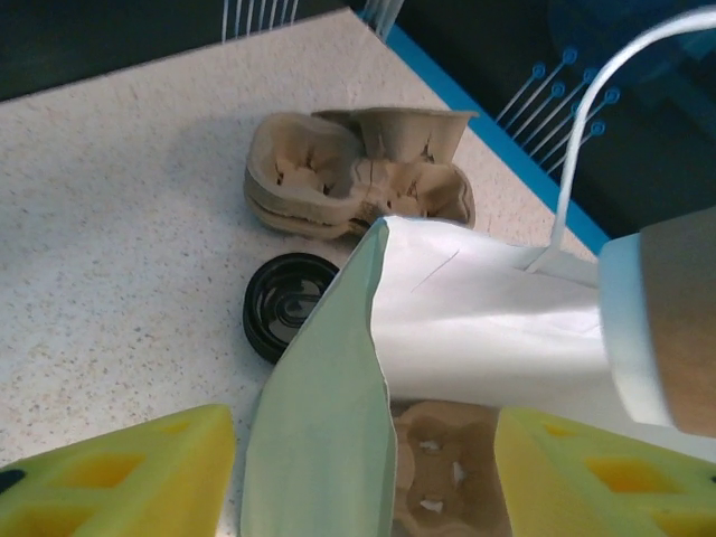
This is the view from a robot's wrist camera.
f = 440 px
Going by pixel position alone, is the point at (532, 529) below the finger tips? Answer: Yes.
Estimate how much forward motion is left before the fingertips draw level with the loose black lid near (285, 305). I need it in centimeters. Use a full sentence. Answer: The approach depth from the fingertips to the loose black lid near (285, 305) is about 23.9 cm.
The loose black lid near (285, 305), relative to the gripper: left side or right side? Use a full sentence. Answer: Relative to my fingers, the loose black lid near (285, 305) is on my left.
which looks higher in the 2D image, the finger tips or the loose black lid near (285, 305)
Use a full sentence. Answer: The loose black lid near (285, 305) is higher in the 2D image.
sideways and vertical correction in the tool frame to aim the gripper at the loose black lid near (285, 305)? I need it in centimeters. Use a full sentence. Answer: Aligning the claw with the loose black lid near (285, 305) in the gripper's frame takes 6.5 cm to the left and 11.9 cm down.
